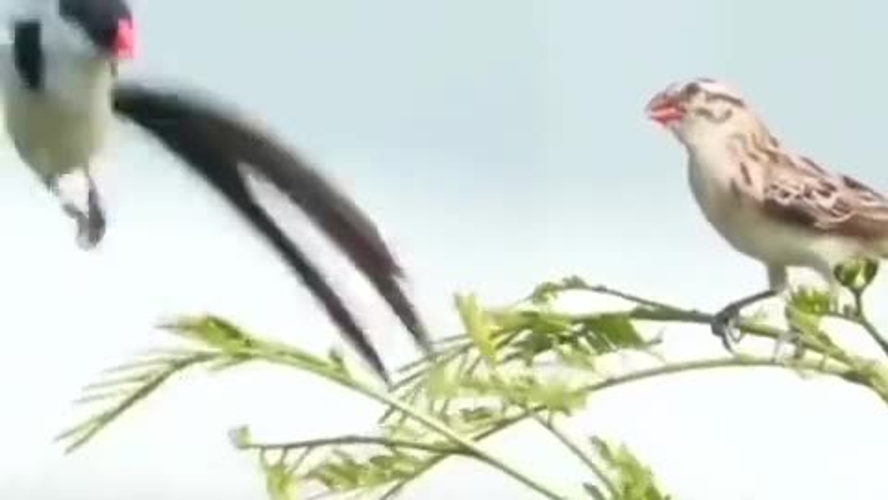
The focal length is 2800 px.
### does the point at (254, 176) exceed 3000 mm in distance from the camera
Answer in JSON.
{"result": false}

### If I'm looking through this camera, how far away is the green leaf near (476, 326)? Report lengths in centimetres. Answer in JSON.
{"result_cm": 113.2}

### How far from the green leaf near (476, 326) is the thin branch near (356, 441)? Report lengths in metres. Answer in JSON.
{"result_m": 0.067}

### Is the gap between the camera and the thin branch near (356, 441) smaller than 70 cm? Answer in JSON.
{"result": false}

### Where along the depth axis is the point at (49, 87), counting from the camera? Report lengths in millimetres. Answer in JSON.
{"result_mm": 1190}

